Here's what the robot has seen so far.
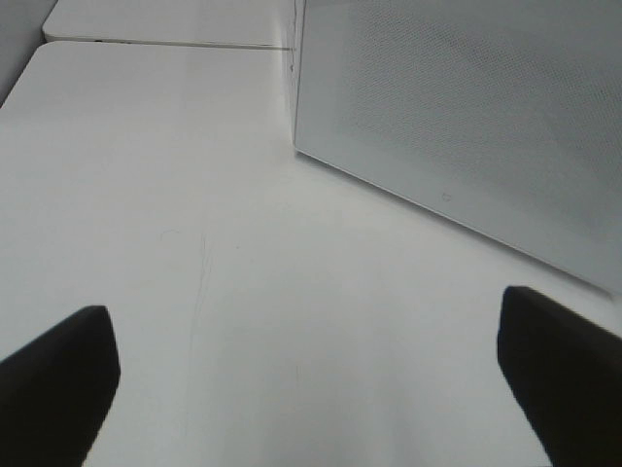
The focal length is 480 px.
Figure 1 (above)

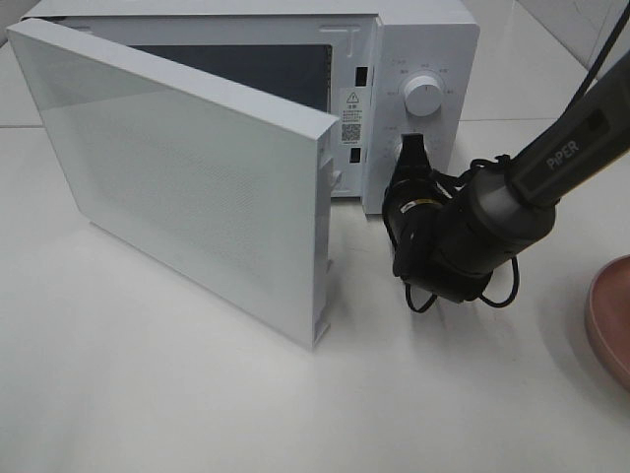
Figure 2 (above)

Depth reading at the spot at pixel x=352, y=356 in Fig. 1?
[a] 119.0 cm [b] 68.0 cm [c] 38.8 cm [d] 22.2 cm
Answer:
[c]
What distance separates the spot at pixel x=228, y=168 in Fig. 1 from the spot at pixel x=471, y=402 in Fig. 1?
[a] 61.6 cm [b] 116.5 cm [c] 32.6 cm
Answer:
[c]
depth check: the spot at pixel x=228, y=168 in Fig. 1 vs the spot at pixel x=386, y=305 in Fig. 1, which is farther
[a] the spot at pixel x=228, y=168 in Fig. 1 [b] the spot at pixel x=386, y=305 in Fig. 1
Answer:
[a]
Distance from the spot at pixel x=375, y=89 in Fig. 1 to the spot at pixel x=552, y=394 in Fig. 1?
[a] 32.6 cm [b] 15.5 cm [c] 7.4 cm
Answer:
[a]
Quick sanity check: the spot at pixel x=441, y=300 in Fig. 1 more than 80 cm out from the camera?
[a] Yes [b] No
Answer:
[b]
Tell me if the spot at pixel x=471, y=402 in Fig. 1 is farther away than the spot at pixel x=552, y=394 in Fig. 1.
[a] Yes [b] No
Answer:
[a]
